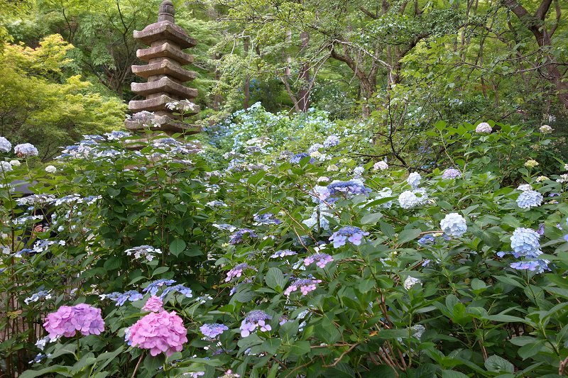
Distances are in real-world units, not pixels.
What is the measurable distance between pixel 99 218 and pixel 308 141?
255 centimetres

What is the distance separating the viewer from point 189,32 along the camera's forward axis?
12.2m

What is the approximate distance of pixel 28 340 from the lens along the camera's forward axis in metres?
2.09

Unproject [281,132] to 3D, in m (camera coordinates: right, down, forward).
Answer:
(-0.05, -1.02, 7.29)

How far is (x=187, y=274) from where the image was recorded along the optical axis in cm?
210

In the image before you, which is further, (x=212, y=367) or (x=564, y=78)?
(x=564, y=78)

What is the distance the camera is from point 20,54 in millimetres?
8836

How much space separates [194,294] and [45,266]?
2.70 feet

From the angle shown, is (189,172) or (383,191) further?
(189,172)

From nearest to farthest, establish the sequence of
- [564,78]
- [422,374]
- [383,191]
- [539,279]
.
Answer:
[422,374] < [539,279] < [383,191] < [564,78]

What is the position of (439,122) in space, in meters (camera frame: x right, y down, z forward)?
(0.82, -0.35, 2.10)

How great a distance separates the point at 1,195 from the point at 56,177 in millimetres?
270

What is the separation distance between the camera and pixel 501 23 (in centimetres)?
472

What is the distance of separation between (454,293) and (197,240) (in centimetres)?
137

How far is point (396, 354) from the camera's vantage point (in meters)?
1.19

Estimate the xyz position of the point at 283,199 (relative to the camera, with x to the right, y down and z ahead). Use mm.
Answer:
(-2, 49, 1854)

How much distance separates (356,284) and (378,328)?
0.15 metres

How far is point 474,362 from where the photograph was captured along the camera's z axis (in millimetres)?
1101

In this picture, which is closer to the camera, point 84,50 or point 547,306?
point 547,306

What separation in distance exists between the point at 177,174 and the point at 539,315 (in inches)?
67.5

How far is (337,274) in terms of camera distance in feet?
4.12

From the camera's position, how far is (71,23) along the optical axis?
13039 millimetres

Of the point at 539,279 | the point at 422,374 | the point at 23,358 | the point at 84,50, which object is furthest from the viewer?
the point at 84,50
